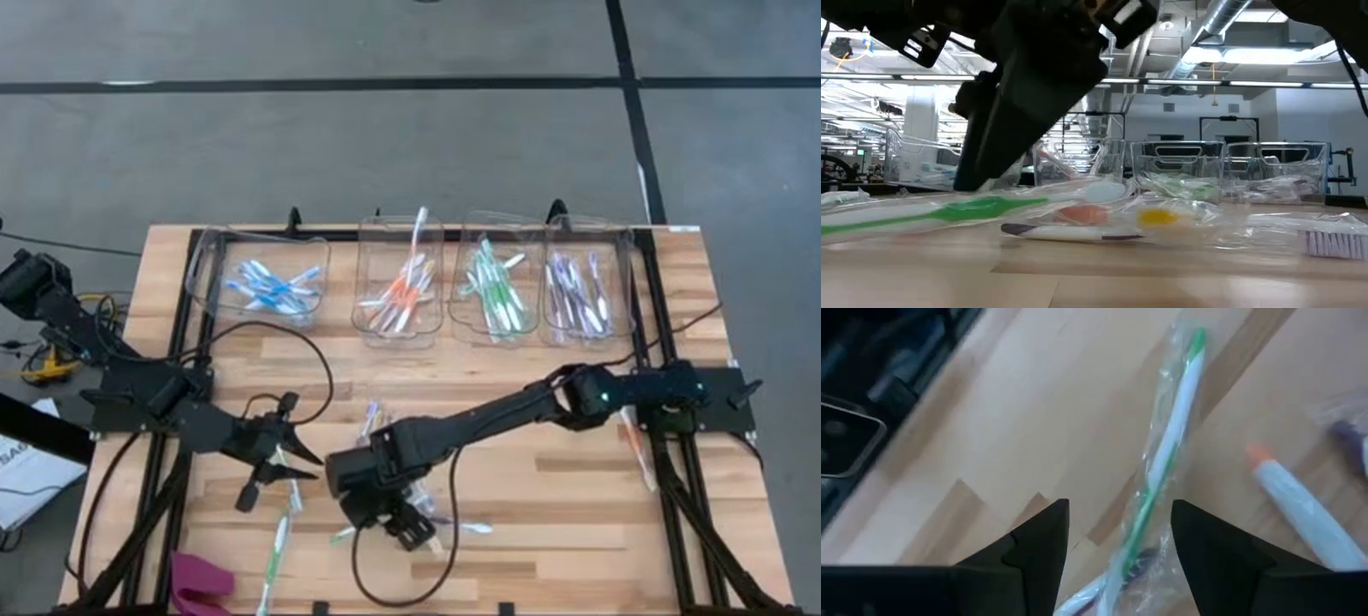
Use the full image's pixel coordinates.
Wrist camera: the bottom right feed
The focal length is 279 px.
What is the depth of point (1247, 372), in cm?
13.0
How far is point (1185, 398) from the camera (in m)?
0.135
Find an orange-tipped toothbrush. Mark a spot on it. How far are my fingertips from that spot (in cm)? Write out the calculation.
Where the fingertips would meet: pixel (1122, 510), depth ≈ 10.9 cm
Orange-tipped toothbrush: pixel (1300, 509), depth ≈ 11.8 cm
Forward = object depth - fingertip depth = 11.8 - 10.9 = 0.9 cm
Right of the fingertips ≈ 7.7 cm
Down from the fingertips ≈ 0.1 cm
Total distance = √(forward² + right² + down²) = √(0.9² + 7.7² + 0.1²) = 7.8 cm
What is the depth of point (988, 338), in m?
0.165
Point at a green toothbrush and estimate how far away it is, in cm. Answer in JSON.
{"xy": [1158, 471], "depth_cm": 13.4}
